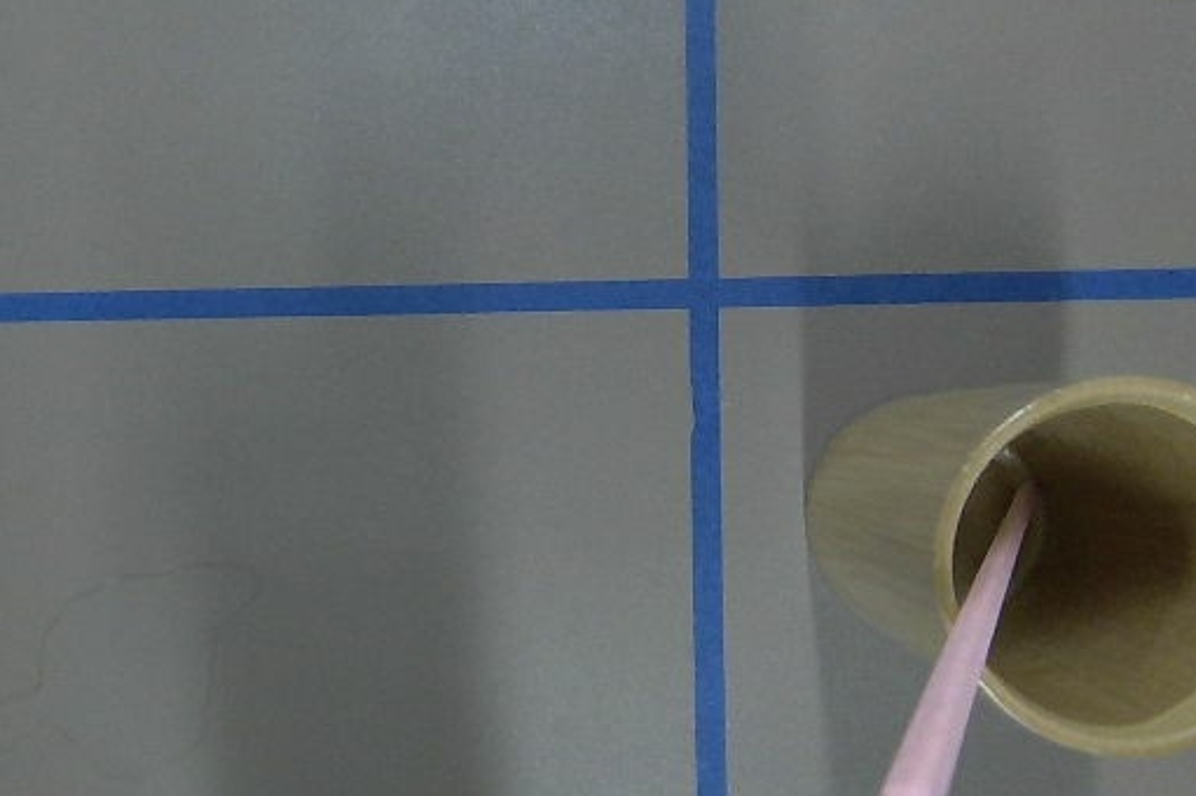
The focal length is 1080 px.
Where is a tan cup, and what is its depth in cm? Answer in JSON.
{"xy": [1129, 652], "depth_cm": 26.6}
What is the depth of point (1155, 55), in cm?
35.2
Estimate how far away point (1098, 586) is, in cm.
30.2
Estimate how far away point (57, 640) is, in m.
0.366
